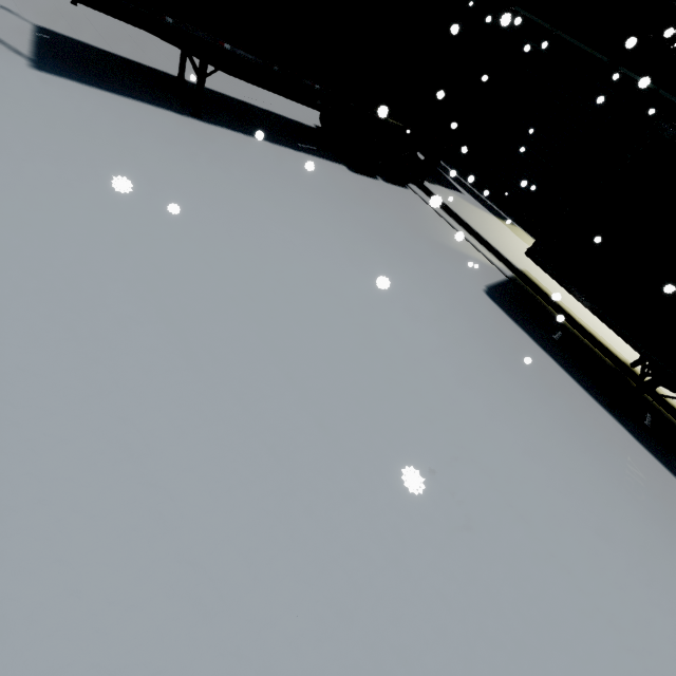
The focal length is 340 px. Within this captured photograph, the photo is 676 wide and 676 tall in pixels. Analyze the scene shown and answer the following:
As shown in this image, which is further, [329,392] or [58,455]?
[329,392]

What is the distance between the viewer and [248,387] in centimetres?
359

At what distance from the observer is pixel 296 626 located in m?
2.48

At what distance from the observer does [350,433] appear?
377 centimetres

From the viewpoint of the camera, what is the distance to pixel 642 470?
6.09m

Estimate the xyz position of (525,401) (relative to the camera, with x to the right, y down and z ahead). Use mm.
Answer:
(3218, 1097, 5801)

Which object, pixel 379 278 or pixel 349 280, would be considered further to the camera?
pixel 349 280

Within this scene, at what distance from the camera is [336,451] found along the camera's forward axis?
3.56 metres

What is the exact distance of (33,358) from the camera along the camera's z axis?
2838mm

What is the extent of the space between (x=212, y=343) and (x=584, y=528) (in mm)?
5312

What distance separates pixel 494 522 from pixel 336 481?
2.01 m

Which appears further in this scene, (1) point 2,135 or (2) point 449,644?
(1) point 2,135

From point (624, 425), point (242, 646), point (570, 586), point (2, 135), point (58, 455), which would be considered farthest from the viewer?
point (624, 425)

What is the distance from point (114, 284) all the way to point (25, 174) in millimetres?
1987

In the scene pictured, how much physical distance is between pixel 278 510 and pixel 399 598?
1.29 m

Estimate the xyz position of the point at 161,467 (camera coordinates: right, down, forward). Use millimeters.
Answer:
(-1434, 1049, 2740)

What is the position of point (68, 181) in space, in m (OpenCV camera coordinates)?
(-3.47, -2.02, 4.34)

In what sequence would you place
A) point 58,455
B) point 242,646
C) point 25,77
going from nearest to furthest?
point 242,646 < point 58,455 < point 25,77

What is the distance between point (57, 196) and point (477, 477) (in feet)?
20.2

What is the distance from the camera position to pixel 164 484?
2.68 metres

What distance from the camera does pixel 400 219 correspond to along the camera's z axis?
8.70 m

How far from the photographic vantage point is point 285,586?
2600mm

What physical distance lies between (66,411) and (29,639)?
1.43 metres
